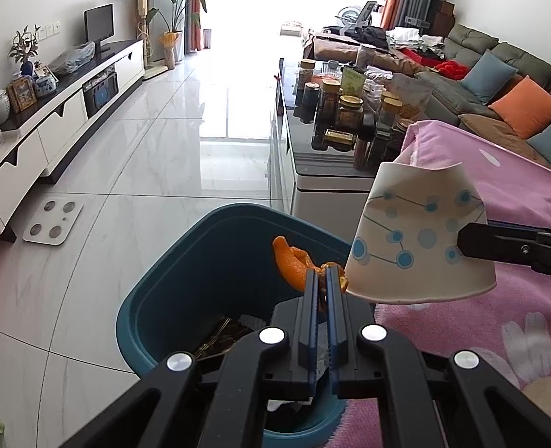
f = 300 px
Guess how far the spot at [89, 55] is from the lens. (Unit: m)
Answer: The depth is 1.565 m.
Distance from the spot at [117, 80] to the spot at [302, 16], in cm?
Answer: I'd say 338.7 cm.
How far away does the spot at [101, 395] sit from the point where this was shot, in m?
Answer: Around 0.663 m.
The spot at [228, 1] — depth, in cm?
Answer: Approximately 361.3 cm.
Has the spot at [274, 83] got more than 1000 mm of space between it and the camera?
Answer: yes
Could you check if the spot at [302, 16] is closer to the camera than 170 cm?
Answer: no
